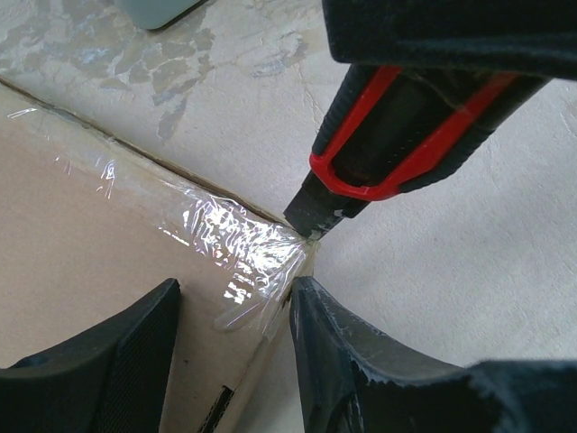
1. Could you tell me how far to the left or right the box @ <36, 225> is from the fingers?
0.087m left
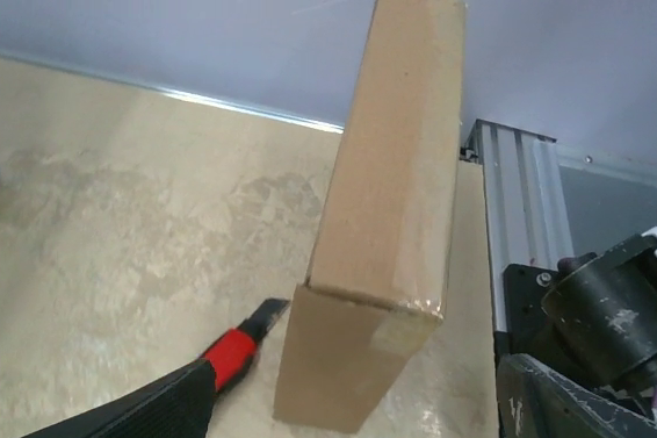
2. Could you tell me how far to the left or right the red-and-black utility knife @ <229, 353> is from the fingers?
0.104m left
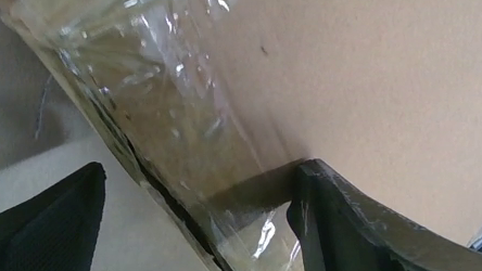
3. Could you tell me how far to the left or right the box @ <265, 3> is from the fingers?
0.017m right
